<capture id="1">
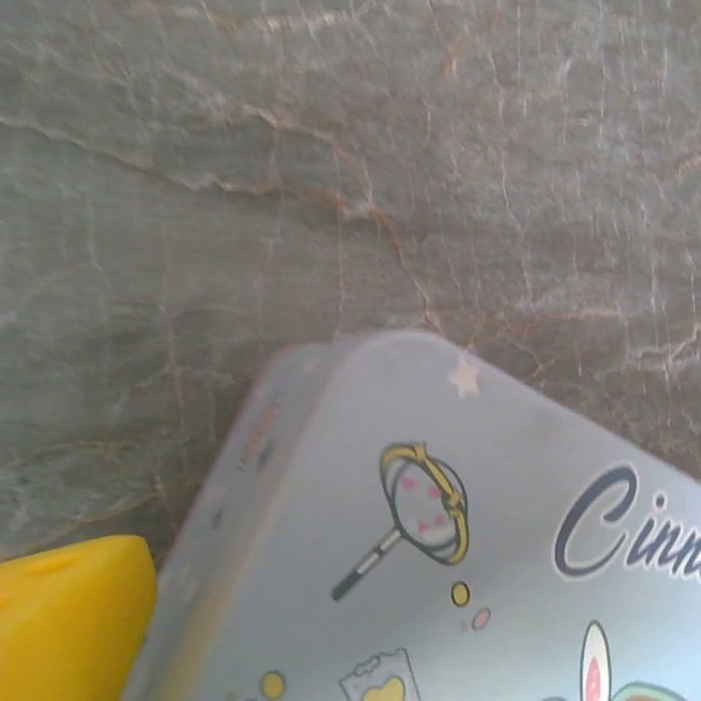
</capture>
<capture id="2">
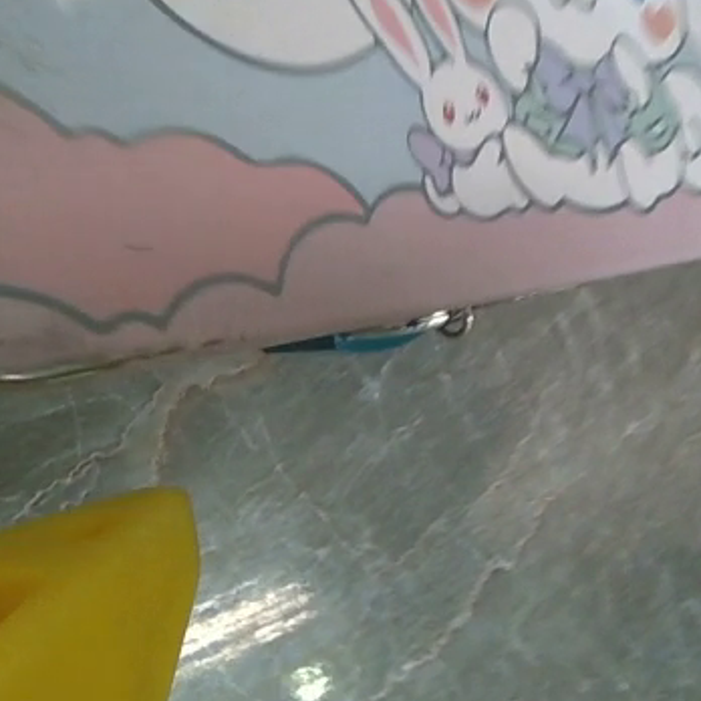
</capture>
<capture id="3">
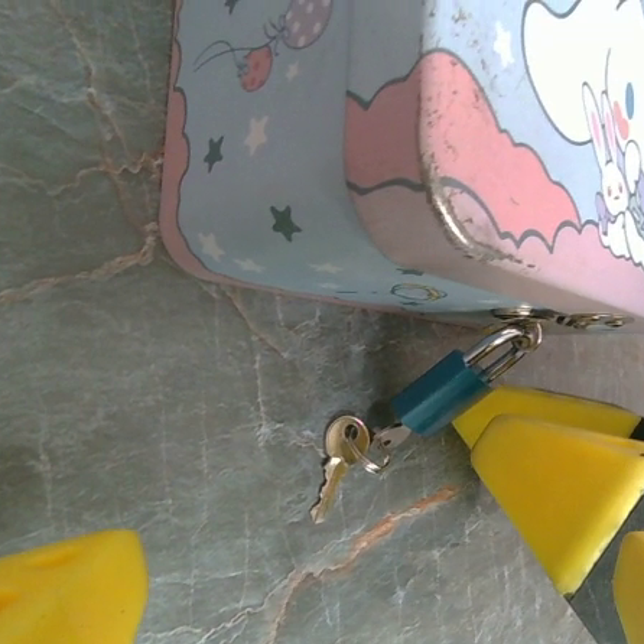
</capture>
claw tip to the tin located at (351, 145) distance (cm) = 6.5
